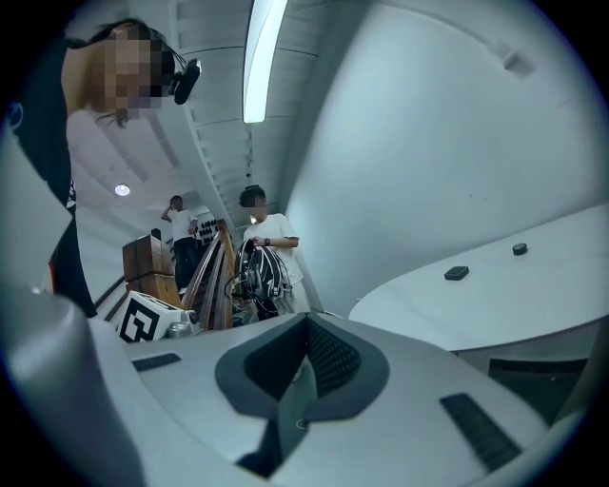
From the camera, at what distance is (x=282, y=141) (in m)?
1.69

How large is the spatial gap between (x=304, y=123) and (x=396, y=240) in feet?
5.03

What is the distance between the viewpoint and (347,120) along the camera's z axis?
83.7 centimetres

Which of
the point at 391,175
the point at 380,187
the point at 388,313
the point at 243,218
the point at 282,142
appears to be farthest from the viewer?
the point at 243,218

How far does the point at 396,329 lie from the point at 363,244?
3.101 feet

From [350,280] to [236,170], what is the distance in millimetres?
2157

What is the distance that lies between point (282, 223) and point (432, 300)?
115.8 centimetres

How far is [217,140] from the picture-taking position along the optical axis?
1.28 m

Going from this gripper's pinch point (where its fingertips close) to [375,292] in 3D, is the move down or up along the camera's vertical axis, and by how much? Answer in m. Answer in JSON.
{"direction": "down", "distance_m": 0.180}

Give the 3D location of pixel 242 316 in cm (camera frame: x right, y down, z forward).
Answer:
(-81.9, 94.1, 163.2)

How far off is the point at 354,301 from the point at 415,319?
4.535 feet

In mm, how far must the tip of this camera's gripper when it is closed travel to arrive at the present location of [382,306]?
474

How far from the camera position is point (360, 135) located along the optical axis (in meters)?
0.81

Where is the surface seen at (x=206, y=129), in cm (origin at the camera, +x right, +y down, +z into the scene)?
(-104.7, -120.1, 109.3)

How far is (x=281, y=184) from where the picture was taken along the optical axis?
263.3 centimetres

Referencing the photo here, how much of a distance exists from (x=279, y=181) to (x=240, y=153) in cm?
98.7

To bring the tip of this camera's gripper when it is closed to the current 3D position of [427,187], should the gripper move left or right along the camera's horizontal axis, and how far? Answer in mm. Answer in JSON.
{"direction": "right", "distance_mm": 623}

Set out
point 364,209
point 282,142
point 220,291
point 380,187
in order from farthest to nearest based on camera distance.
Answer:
point 282,142, point 220,291, point 364,209, point 380,187

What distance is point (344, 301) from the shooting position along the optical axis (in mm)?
1767

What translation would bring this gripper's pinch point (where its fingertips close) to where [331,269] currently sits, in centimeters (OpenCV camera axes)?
(34.6, 29.9, 174.8)

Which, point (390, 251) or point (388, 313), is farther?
point (390, 251)

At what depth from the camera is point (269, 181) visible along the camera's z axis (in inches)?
95.22

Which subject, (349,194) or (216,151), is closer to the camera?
(349,194)

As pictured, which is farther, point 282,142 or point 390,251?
point 282,142

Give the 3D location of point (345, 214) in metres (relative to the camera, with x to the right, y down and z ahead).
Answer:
(0.364, -0.261, 1.261)

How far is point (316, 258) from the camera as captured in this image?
2222 millimetres

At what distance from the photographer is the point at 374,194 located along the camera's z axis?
90.4 cm
